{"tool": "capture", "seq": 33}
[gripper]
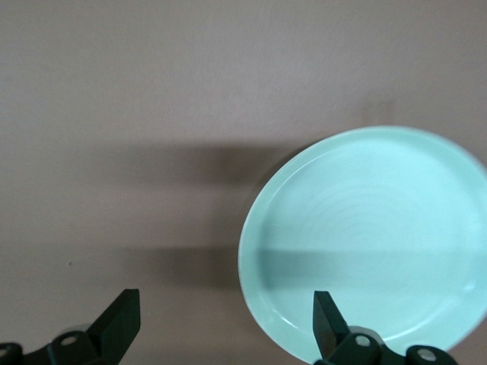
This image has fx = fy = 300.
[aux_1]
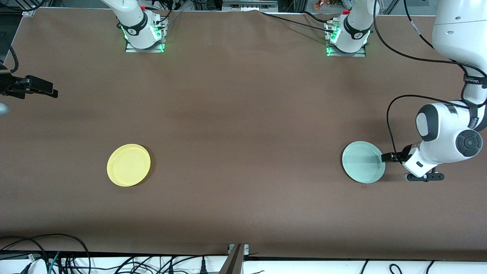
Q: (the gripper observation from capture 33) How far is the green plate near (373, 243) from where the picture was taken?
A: 0.222 m
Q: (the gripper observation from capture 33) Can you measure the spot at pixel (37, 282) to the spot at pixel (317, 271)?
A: 0.224 m
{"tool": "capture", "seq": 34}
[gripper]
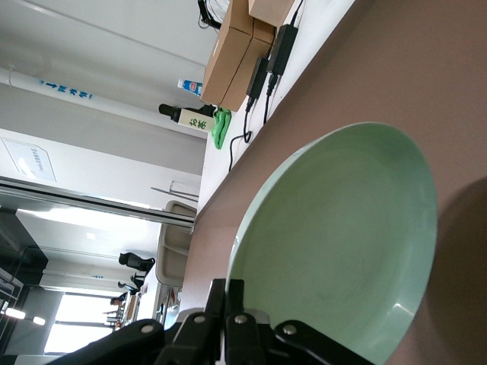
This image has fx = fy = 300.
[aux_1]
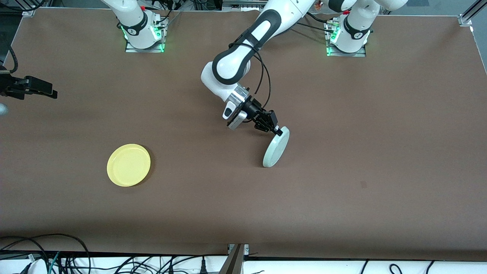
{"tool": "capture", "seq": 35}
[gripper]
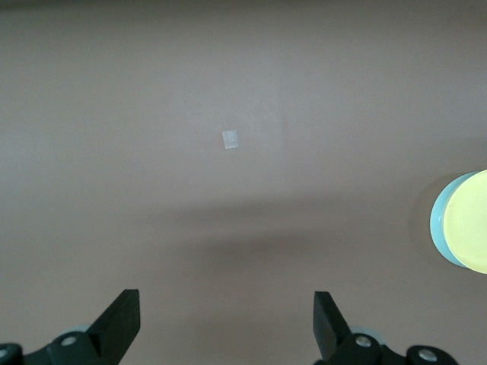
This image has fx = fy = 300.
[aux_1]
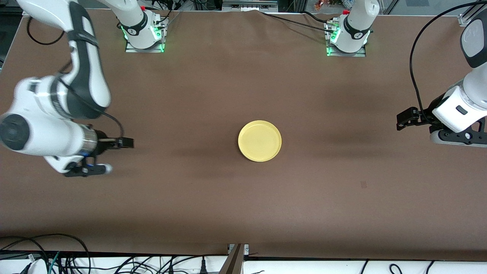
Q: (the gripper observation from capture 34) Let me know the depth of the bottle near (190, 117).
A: 1.173 m
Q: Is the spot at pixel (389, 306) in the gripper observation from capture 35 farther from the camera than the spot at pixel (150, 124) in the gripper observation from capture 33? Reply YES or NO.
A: YES
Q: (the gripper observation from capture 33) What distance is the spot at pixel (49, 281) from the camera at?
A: 0.234 m
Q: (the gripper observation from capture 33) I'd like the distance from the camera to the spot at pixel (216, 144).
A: 0.209 m
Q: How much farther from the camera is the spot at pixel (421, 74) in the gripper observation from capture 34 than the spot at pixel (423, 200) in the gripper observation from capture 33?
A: 0.072 m
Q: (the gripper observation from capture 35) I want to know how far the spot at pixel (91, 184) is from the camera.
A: 0.531 m
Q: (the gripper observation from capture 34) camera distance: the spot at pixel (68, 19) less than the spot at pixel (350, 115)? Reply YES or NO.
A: NO
